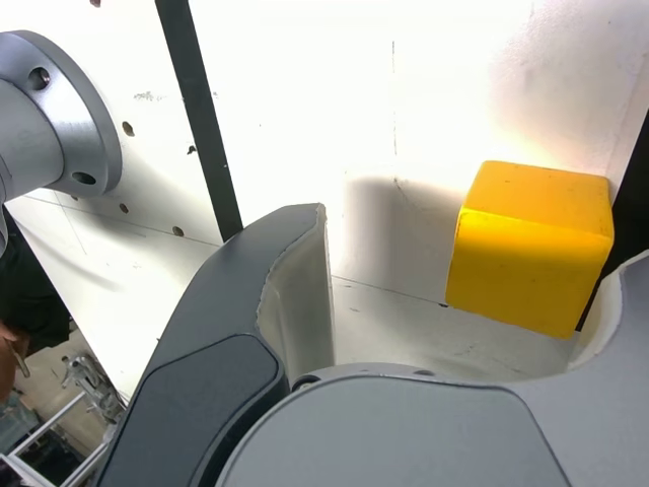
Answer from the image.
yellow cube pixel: (533, 249)
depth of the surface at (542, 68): 12.4 centimetres
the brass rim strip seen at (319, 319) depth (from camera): can't see any brass rim strip
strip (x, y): (197, 113)
